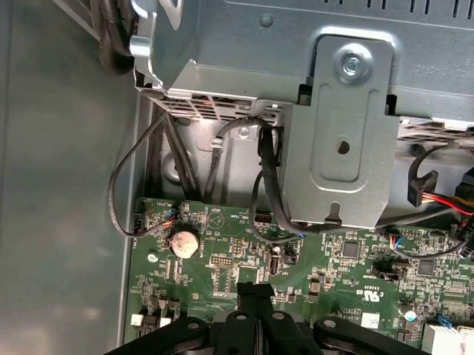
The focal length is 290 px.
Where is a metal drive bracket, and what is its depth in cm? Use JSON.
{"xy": [341, 140], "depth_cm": 13.1}
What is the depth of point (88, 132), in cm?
14.6
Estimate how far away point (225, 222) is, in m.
0.217
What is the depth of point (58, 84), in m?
0.118
